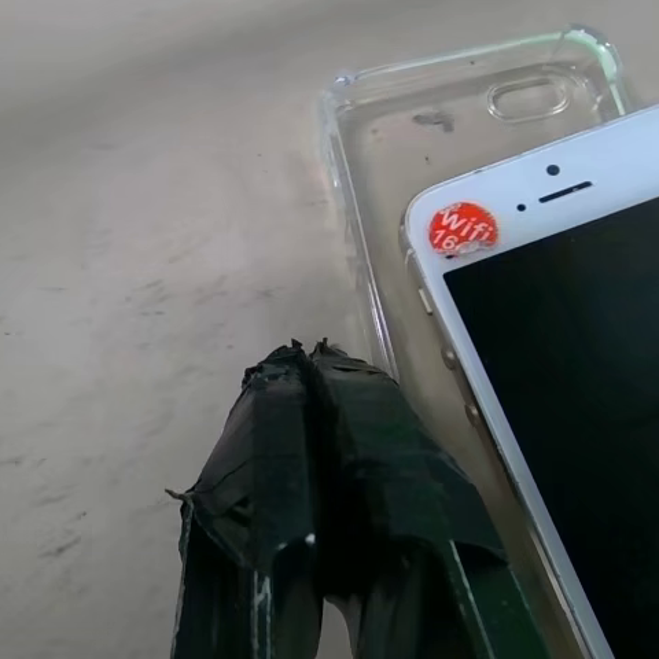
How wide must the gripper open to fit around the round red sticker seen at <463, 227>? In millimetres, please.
About 13 mm, judging by the image.
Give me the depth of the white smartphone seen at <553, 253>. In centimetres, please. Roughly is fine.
Around 10 cm.
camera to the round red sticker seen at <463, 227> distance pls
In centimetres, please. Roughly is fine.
The round red sticker seen at <463, 227> sits about 10 cm away.
